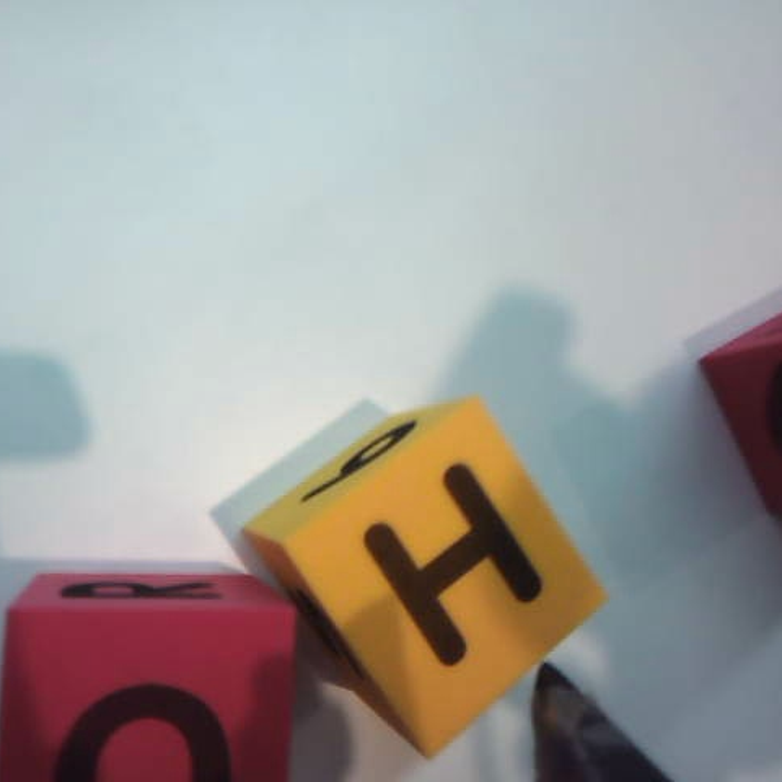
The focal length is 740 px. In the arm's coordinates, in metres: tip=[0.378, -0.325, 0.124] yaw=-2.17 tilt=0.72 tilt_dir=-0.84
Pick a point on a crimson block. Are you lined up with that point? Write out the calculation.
Crimson block: pixel (761, 375)
Going straight down, the gripper lands at: (216, 649)
Error right in the picture ≈ 0.151 m
Error up in the picture ≈ 0.066 m
Picture right, in the arm's axes = (cos(yaw), sin(yaw)) = (cos(-2.17), sin(-2.17)) = (-0.564, -0.826)
Picture up, in the arm's axes = (-sin(yaw), cos(yaw)) = (0.826, -0.564)
Move = error right * picture right + error up * picture up = 0.151 * (-0.564, -0.826) + 0.066 * (0.826, -0.564) = (-0.031, -0.162) m
Target = tip + move = (0.378, -0.325) + (-0.031, -0.162) = (0.347, -0.487) m
Distance to move = sqrt((-0.031)^2 + (-0.162)^2) = 0.165 m
Lined up (within 0.02 m)? 0.165 >= 0.02, so no
